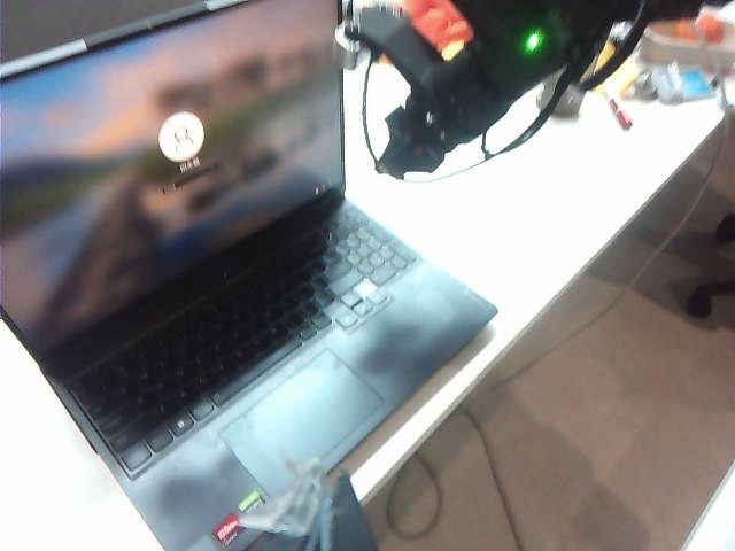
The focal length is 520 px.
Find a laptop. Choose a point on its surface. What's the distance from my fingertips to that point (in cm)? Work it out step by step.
Where the fingertips would meet: at (326, 485), depth ≈ 9.5 cm
Laptop: at (223, 321), depth ≈ 50.1 cm
Ahead = object depth - fingertip depth = 50.1 - 9.5 = 40.6 cm
Right of the fingertips ≈ -13.9 cm
Down from the fingertips ≈ 0.5 cm
Distance = sqrt(ahead^2 + right^2 + down^2) = sqrt(40.6^2 + (-13.9)^2 + 0.5^2) = 42.9 cm
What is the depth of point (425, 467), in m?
1.22
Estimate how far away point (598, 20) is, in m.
0.29
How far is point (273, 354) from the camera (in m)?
0.48
